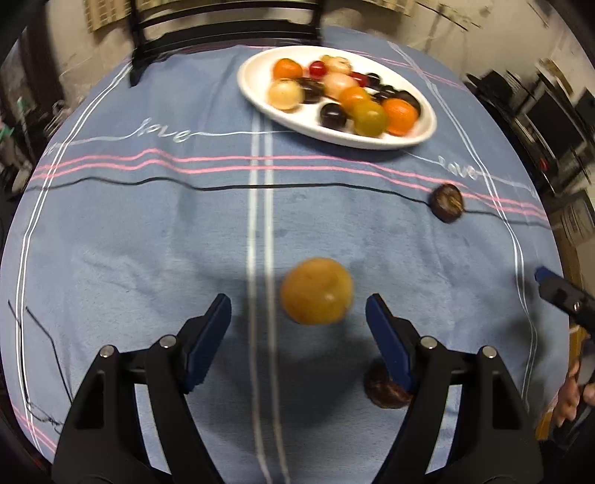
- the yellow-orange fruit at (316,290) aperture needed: 4.6 centimeters
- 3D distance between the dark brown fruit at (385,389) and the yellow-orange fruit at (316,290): 8.4 centimeters
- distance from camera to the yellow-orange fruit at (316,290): 12.9 centimeters
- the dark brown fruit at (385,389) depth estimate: 11.7 centimeters
